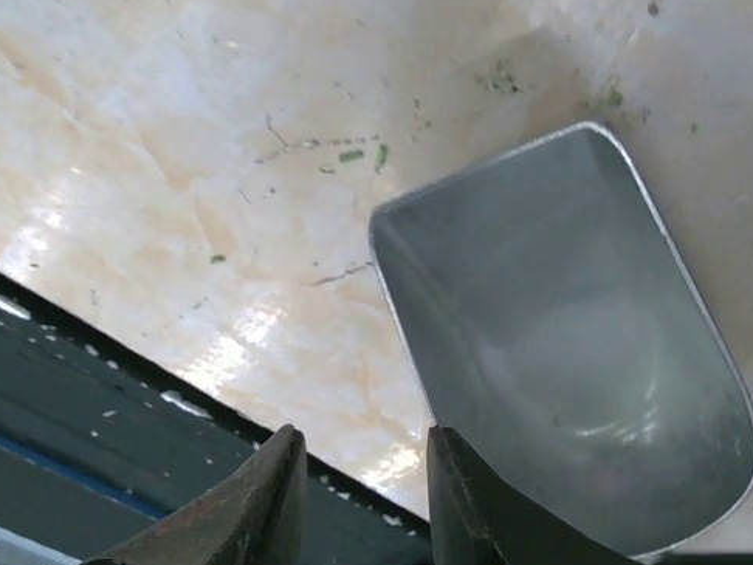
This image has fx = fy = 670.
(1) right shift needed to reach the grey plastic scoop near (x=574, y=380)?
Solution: yes
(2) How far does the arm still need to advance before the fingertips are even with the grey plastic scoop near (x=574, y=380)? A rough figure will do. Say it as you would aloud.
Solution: five centimetres
